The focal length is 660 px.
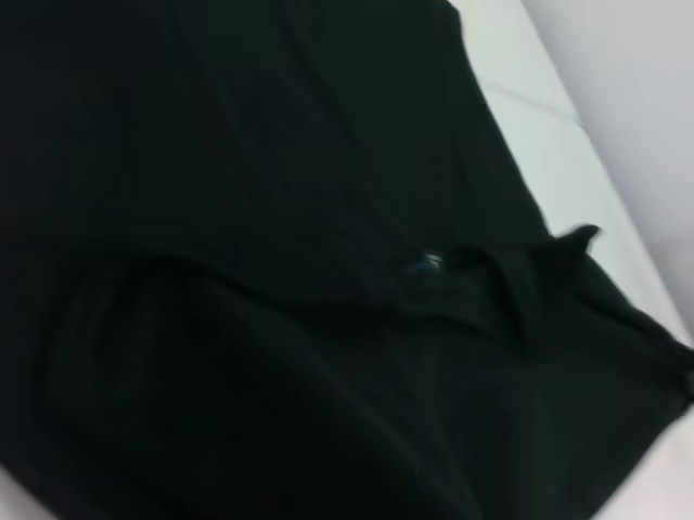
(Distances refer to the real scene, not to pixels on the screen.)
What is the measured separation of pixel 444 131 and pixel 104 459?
1.263 ft

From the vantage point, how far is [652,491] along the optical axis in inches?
20.74

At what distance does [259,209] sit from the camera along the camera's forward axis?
0.314 m

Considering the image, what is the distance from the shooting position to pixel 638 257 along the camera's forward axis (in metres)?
0.796

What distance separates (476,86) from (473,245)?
0.219 metres

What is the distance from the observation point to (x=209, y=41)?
34.1cm

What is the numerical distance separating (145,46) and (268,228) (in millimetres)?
99

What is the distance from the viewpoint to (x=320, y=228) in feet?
1.117

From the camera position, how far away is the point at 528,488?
0.372 metres

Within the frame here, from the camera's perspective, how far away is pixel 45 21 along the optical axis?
0.870 ft

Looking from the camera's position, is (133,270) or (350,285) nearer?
(133,270)

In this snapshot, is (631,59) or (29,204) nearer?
(29,204)

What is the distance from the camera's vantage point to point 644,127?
0.816m

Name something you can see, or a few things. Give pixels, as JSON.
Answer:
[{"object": "shirt", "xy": [272, 272]}]

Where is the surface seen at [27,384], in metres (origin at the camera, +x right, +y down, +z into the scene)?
(-0.091, 0.035, 0.196)

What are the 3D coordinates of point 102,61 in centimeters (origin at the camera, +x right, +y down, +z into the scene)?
(-9.9, -8.5, 27.8)

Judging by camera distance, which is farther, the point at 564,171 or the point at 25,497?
the point at 564,171

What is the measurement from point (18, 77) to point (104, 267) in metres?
0.079
